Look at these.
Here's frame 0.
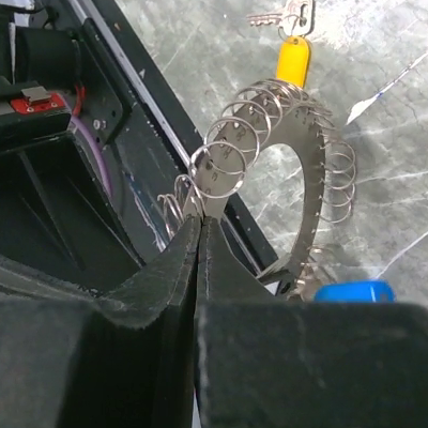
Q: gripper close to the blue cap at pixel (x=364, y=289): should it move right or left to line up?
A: Right.
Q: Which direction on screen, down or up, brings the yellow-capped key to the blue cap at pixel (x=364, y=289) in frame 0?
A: Down.
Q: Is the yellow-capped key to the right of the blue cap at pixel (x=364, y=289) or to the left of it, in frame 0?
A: Left.
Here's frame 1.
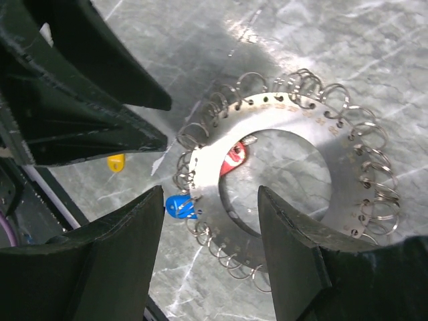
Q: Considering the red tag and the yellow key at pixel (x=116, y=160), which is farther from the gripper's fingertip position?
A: The yellow key.
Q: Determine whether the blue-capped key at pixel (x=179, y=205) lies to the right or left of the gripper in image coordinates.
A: Left.
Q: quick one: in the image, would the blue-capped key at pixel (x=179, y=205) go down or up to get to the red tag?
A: Up.
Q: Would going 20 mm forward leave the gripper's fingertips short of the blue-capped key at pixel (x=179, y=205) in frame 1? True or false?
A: True.
